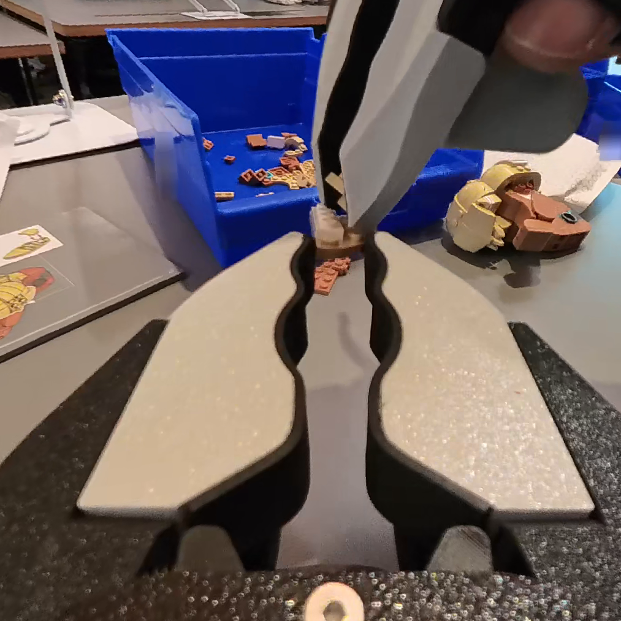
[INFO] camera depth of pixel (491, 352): 9 centimeters
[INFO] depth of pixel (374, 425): 8 centimeters
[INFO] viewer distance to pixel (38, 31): 161 centimeters
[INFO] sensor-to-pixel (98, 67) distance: 209 centimeters
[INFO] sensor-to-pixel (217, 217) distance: 28 centimeters
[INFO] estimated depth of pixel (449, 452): 7 centimeters
